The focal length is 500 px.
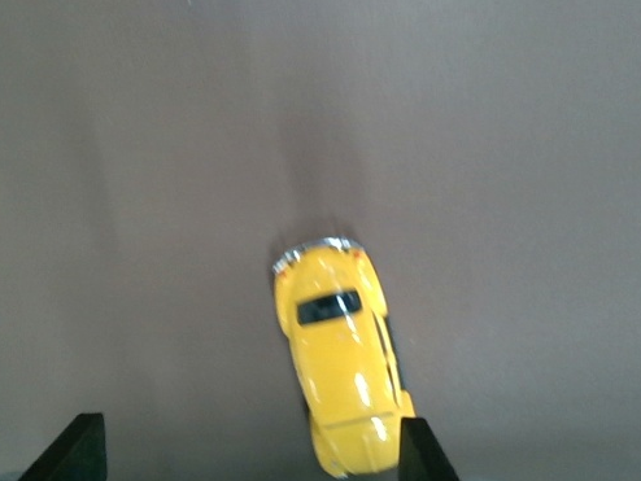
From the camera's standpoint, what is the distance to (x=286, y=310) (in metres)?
0.213

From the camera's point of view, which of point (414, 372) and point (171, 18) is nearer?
point (171, 18)

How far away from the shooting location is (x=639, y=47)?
21.1cm

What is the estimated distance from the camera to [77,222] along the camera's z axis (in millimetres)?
225

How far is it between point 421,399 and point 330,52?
0.533ft

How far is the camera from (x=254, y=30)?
211mm

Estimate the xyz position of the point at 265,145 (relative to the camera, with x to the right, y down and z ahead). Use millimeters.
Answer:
(-24, -41, 219)

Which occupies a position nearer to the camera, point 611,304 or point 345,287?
point 345,287

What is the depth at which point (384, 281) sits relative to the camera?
0.229 meters

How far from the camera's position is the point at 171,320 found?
0.233 meters

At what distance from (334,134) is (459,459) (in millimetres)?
165

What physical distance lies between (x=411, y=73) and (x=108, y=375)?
198mm

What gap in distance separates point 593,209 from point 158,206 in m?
0.190

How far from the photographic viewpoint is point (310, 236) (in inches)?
8.90

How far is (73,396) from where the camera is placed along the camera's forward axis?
240 mm

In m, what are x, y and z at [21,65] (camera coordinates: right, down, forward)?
(-0.133, -0.078, 0.214)

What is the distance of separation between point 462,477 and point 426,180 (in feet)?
0.475

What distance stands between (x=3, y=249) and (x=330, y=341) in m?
0.161

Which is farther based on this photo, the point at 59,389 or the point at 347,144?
the point at 59,389

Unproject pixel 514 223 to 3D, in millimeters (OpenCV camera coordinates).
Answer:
(84, -7, 224)

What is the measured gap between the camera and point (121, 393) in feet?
0.786
